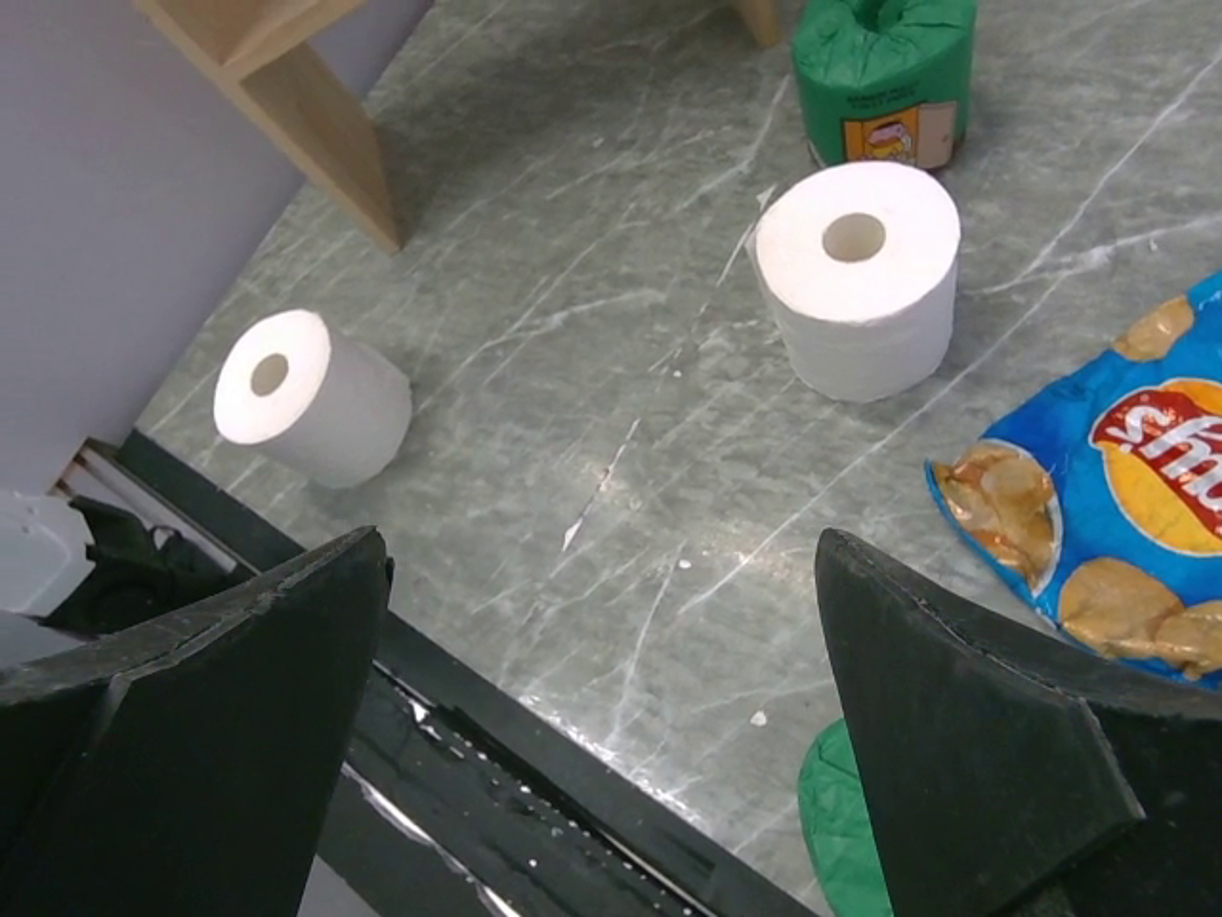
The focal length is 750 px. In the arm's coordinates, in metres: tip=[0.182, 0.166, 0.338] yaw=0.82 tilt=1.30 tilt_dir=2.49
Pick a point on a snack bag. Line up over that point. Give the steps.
Snack bag: pixel (1127, 497)
Spot straight below the gripper: (824, 698)
Offset right in the picture ≈ 0.171 m
Offset up in the picture ≈ 0.094 m
Picture right, in the arm's axes = (cos(yaw), sin(yaw)) = (cos(0.82), sin(0.82)) = (0.682, 0.731)
Picture up, in the arm's axes = (-sin(yaw), cos(yaw)) = (-0.731, 0.682)
Move = offset right × picture right + offset up × picture up = 0.171 × (0.682, 0.731) + 0.094 × (-0.731, 0.682) = (0.048, 0.189) m
Goal = tip + move = (0.182, 0.166) + (0.048, 0.189) = (0.230, 0.355) m
Distance to move = √(0.048² + 0.189²) = 0.195 m
Lined up before moving (within 0.02 m)? 0.195 ≥ 0.02, so no
